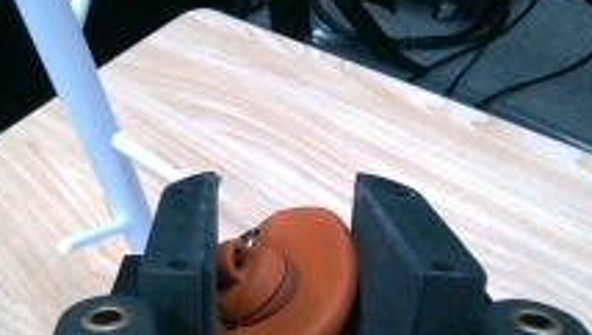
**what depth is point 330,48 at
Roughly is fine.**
Close to 160 centimeters.

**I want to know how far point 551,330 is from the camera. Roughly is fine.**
About 7 centimeters from the camera.

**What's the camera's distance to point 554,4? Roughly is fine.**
About 164 centimeters.

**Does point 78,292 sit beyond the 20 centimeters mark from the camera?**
yes

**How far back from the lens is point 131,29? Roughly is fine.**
Approximately 126 centimeters.

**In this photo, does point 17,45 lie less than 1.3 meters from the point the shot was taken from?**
yes

